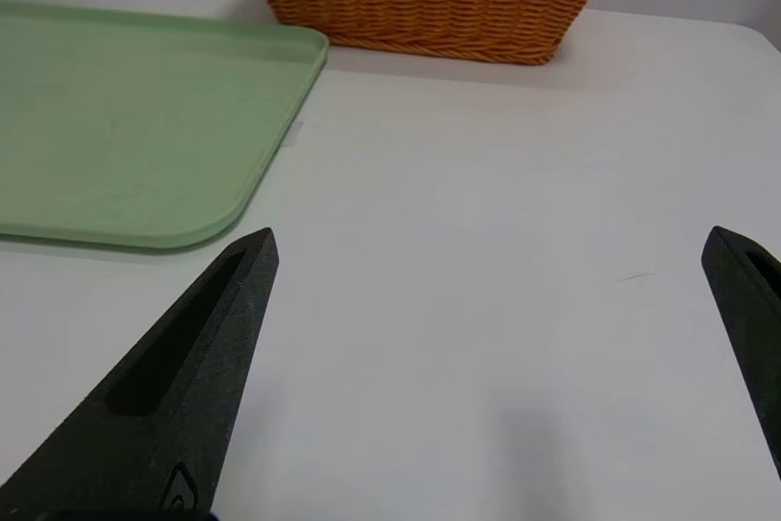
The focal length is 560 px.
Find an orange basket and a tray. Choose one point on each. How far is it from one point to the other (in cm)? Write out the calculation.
Orange basket: pixel (487, 9), depth ≈ 41.4 cm
Tray: pixel (85, 122), depth ≈ 34.1 cm
Offset across the image ≈ 27.4 cm
Depth offset = 41.4 − 34.1 = 7.3 cm
Total distance = √(offset across the image² + depth offset²) = √(27.4² + 7.3²) = 28.4 cm
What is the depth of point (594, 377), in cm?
22.8
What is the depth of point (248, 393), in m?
0.212
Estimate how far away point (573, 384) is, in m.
0.224
